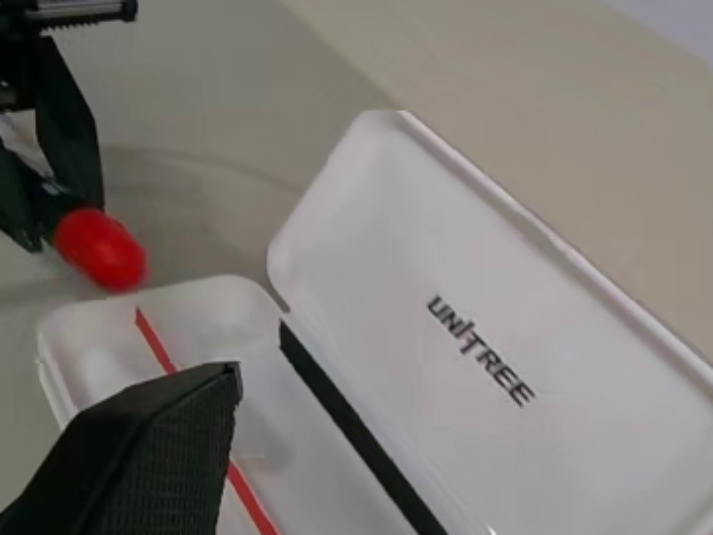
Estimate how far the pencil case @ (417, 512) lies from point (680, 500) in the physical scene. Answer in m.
roughly 0.089 m
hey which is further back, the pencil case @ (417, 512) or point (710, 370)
the pencil case @ (417, 512)
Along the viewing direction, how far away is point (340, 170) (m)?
roughly 0.317 m
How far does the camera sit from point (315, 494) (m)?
roughly 0.263 m
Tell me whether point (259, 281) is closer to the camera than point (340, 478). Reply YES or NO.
NO
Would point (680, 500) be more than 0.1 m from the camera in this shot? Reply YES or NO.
YES
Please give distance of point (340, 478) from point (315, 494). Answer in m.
roughly 0.011 m
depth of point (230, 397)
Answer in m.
roughly 0.102 m
